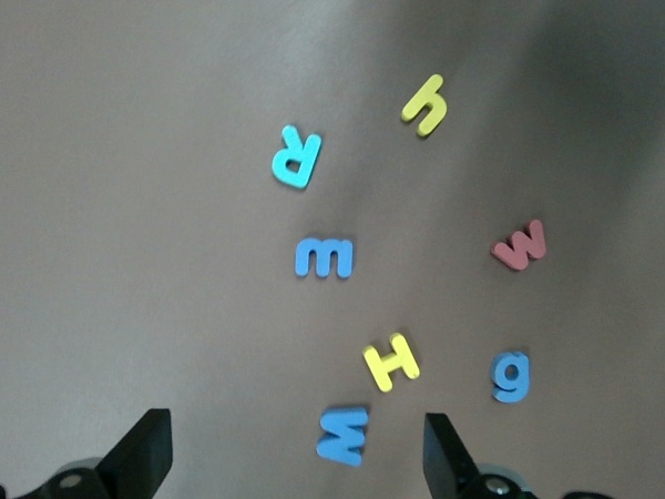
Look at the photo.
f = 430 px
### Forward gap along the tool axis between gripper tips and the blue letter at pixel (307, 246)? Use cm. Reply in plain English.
The blue letter at pixel (307, 246) lies ahead of the gripper tips, along the gripper axis, by 12 centimeters.

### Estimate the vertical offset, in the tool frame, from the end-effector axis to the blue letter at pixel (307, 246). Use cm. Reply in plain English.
Seen from the wrist camera, the blue letter at pixel (307, 246) sits off the gripper axis vertically, at 7 centimeters up.

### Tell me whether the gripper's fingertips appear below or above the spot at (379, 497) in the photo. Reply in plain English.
The gripper's fingertips appear above the spot at (379, 497) in the photo.

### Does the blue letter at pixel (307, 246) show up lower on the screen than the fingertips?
No.

